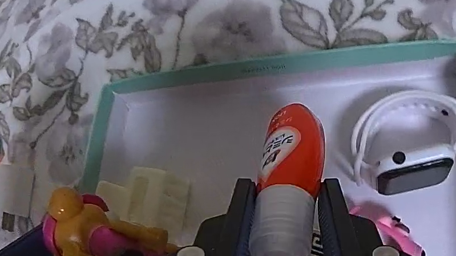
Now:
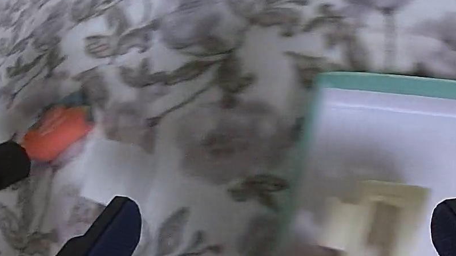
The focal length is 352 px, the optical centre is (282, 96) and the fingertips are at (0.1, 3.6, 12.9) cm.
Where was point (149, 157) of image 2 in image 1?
[32, 172]
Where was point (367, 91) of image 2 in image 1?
[139, 91]
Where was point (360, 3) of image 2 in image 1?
[162, 12]
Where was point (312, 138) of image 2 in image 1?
[102, 138]
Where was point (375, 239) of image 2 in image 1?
[134, 212]
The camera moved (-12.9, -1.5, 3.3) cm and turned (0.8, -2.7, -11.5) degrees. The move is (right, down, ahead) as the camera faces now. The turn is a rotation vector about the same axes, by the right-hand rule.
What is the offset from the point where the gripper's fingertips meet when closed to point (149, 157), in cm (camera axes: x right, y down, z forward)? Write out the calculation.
In image 1: (32, 172)
Lens distortion: too large to triangulate
Depth by eye ~ 22.6 cm
Right of the camera ~ -9.1 cm
Down from the camera ~ 4.2 cm
From the fingertips = (right, down, depth) - fingertips = (-9.1, 4.2, 22.6) - (0.1, 3.6, 12.9) = (-9.2, 0.6, 9.7) cm
If I closed now, would that point be between the fingertips? no
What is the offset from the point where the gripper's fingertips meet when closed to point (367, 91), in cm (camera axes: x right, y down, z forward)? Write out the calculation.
In image 1: (139, 91)
Lens distortion: small
Without the rotation = (139, 91) rotated by (-0.8, 2.7, 11.5) degrees = (161, 70)
Disparity in x = 161 - 367 = -206 px
Pixels from centre = 161 - 282 = -121 px
Depth = (focal length * move right - pixels from centre * move ahead) / disparity = (352 * (-12.9) - (-121) * 3.3) / (-206) = (-4540.8 - (-399.3)) / (-206) = -4141.5 / (-206) = 20.1 cm
Right of the camera = (x - centre x) * depth / focal length = (367 - 282) * 20.1 / 352 = 4.9 cm
Down from the camera = (y - centre y) * depth / focal length = (91 - 96) * 20.1 / 352 = -0.3 cm
From the fingertips = (right, down, depth) - fingertips = (4.9, -0.3, 20.1) - (0.1, 3.6, 12.9) = (4.8, -3.9, 7.2) cm
If I closed now, would that point be between the fingertips? no
